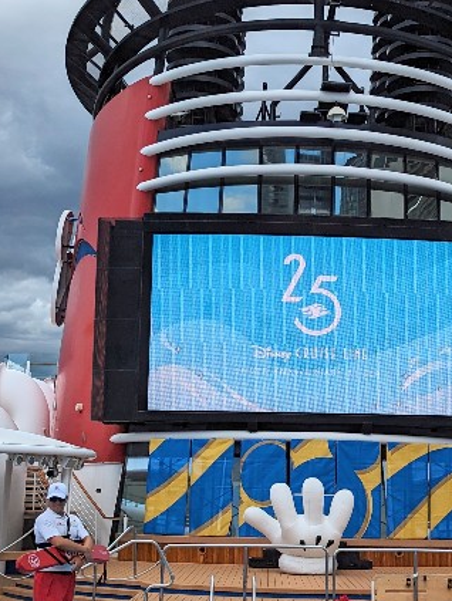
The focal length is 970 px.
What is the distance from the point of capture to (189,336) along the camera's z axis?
2316 cm

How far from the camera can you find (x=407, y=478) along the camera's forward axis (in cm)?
2299

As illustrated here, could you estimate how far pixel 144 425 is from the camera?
2424 centimetres

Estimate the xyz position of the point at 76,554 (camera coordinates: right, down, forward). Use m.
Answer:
(-1.17, 2.01, 7.76)

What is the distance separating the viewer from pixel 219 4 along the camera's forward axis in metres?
28.0

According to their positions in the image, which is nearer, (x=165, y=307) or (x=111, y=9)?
(x=165, y=307)

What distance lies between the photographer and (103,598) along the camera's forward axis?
1601cm

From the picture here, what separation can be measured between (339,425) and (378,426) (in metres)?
0.99

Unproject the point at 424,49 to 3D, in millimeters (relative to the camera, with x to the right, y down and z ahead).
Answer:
(6033, -7649, 29058)

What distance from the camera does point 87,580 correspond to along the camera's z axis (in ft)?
56.3

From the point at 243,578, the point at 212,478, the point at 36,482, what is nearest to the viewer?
the point at 243,578

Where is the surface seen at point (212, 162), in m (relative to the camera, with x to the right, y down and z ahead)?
(-0.33, -3.64, 25.76)

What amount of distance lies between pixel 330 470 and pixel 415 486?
2.12 meters

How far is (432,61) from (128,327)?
1525 centimetres

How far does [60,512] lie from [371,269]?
53.7 ft

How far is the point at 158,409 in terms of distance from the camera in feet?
74.7

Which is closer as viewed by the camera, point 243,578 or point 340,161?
point 243,578

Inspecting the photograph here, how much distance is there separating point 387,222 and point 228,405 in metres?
5.96

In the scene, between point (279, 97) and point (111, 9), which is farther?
point (111, 9)

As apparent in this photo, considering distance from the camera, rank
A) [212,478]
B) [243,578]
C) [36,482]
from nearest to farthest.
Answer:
1. [243,578]
2. [212,478]
3. [36,482]

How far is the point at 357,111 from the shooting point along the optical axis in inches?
1308

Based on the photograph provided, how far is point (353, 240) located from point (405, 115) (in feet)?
26.8

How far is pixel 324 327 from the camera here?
23.3 metres
